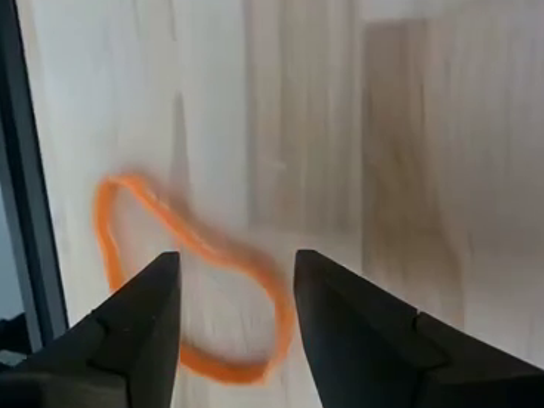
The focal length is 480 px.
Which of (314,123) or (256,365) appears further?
(256,365)

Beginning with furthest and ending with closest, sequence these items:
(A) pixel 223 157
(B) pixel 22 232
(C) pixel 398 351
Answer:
1. (B) pixel 22 232
2. (A) pixel 223 157
3. (C) pixel 398 351

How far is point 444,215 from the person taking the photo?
0.109 meters

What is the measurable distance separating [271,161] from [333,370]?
51 millimetres

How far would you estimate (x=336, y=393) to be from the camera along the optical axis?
0.087 metres

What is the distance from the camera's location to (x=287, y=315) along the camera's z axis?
129mm

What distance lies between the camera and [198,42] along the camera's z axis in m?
0.115

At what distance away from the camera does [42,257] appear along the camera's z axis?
0.155 metres

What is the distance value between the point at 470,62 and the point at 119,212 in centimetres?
9.6

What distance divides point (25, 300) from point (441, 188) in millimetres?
141

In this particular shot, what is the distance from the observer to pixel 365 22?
0.103m

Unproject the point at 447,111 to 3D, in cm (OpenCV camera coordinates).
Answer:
(3.5, -1.9, 10.3)

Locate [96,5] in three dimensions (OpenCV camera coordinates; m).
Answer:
(-0.046, -0.053, 0.122)

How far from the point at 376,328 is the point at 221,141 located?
6.5 cm

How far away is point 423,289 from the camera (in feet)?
0.376

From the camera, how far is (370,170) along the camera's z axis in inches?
4.36

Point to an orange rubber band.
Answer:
(189, 289)

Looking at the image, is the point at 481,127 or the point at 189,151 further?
the point at 189,151
